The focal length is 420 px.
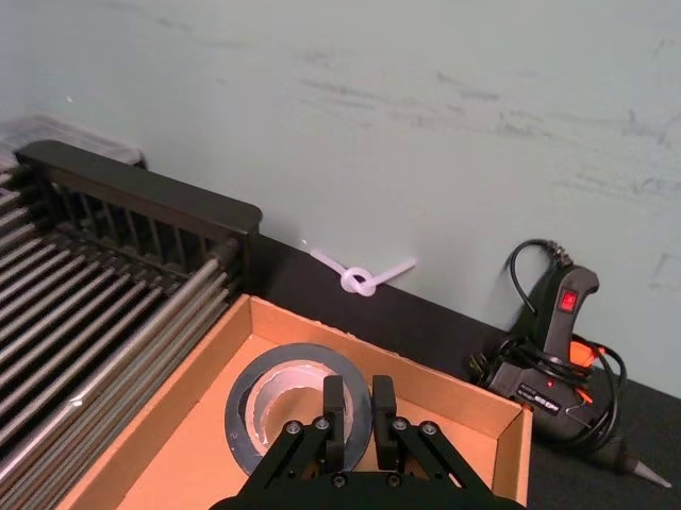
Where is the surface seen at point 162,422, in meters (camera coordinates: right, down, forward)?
(-0.106, 0.094, 0.244)

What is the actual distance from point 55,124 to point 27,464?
0.408m

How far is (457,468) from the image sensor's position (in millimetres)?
139

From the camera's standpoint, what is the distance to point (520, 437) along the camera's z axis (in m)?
0.237

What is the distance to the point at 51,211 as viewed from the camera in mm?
355

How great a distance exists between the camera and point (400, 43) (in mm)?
254

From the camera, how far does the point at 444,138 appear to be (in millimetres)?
276

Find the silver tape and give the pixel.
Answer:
[279, 404]

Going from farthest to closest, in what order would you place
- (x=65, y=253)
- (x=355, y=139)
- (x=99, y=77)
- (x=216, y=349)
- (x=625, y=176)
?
(x=99, y=77), (x=65, y=253), (x=355, y=139), (x=216, y=349), (x=625, y=176)

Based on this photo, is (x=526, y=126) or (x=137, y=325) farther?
(x=137, y=325)

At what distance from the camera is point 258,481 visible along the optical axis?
13.4cm

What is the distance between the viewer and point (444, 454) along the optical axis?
0.144 m

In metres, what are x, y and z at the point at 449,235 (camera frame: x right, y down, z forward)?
(0.081, -0.020, 0.318)

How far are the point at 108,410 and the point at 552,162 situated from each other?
28.6 cm

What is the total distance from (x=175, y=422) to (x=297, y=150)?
217 millimetres

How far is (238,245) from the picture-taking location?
0.922ft

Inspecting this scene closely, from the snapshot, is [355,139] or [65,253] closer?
[355,139]

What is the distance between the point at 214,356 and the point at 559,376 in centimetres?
22.2
